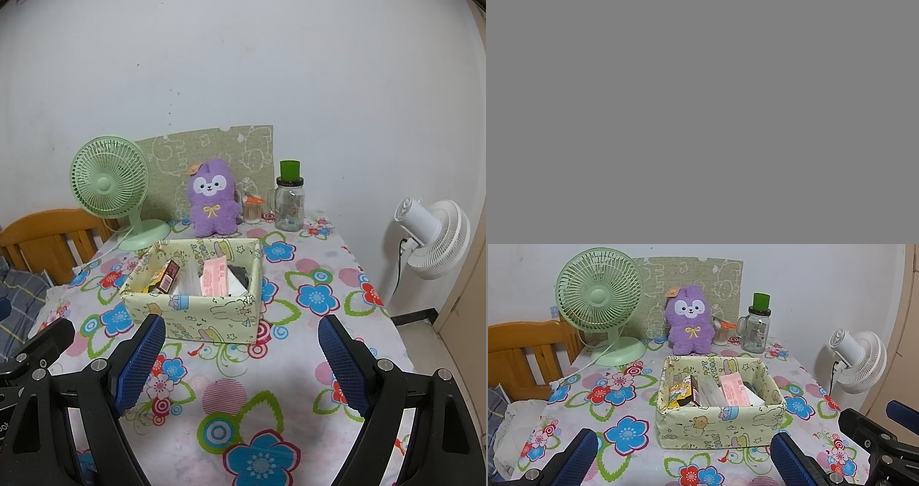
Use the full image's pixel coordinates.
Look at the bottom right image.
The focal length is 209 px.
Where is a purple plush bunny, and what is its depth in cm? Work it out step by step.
Pixel: (688, 321)
Opposite edges: (669, 323), (711, 318)
Span in the image = sqrt((711 - 669)^2 + (323 - 318)^2) = 42 px
Physical span ≈ 12.7 cm
Depth = focal length * physical span / span in the image = 209 * 12.7 / 42 = 63.2 cm
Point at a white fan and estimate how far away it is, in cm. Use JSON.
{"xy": [856, 359], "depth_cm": 62.4}
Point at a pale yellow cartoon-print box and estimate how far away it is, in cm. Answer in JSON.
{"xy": [721, 421], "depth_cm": 28.5}
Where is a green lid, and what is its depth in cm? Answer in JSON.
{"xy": [761, 301], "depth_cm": 56.2}
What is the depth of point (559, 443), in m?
0.326
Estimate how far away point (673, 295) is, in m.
0.612
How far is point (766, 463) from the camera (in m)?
0.304
